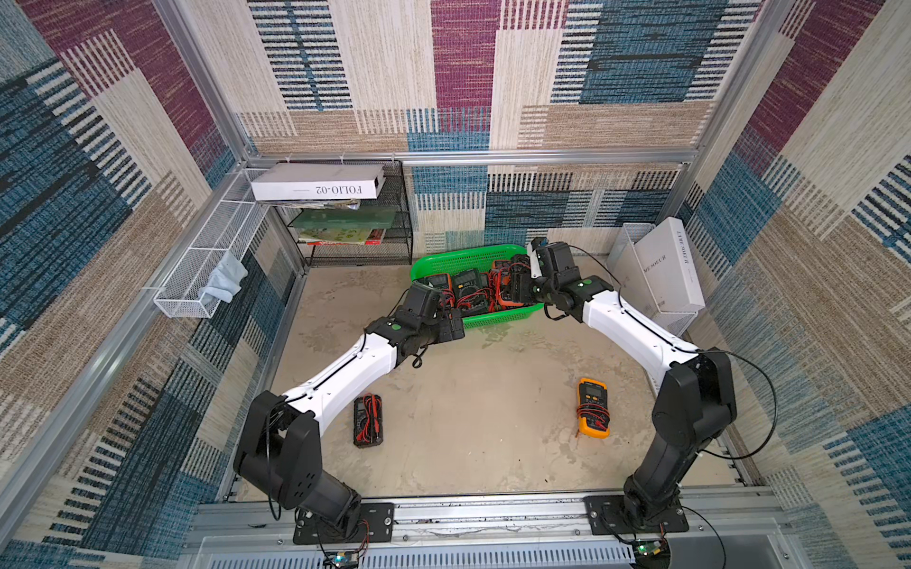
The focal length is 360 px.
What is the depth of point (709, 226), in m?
0.95
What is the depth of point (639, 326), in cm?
55.2
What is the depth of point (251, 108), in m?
0.86
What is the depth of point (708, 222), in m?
0.96
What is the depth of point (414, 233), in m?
1.19
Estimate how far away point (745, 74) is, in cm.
79.9
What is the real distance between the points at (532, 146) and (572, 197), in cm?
22.6
